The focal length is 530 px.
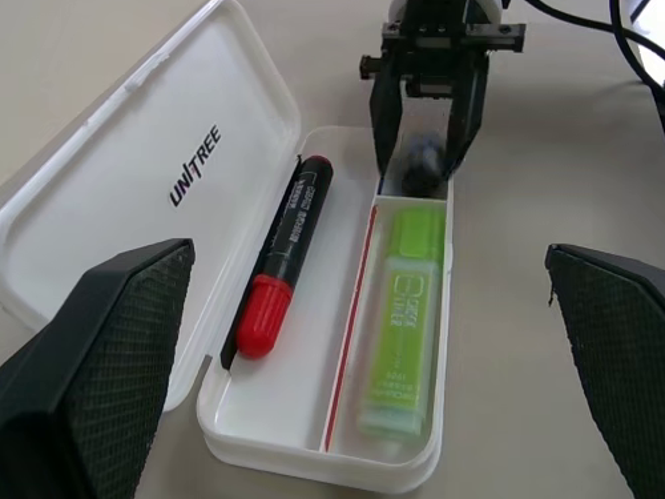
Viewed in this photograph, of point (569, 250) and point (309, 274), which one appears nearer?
point (569, 250)

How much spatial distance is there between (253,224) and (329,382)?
94mm

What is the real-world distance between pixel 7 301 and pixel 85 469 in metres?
0.11

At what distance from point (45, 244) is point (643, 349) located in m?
0.16

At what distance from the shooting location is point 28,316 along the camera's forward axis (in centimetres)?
15.6

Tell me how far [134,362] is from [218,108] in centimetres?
19.9

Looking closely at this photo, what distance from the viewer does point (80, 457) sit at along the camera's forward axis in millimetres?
61

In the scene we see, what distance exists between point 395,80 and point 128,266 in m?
0.24

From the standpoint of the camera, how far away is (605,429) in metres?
0.08

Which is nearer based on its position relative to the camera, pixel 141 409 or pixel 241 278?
pixel 141 409

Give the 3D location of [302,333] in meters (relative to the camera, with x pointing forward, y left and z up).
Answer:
(0.230, 0.013, -0.036)

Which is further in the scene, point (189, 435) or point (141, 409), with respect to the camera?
point (189, 435)

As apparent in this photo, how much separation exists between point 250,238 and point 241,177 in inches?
1.26

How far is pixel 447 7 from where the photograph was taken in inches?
10.35

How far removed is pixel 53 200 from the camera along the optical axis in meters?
0.17

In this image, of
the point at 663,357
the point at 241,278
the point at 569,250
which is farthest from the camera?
the point at 241,278

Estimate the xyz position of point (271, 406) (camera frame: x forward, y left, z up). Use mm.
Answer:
(205, 23, -60)

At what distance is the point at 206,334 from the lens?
22.4cm

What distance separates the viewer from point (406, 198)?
0.877 feet

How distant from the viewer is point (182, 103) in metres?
0.23

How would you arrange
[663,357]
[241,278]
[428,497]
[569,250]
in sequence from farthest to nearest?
[241,278] → [428,497] → [569,250] → [663,357]

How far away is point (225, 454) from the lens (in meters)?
0.20

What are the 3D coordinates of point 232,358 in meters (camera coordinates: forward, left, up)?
(0.222, 0.042, -0.045)
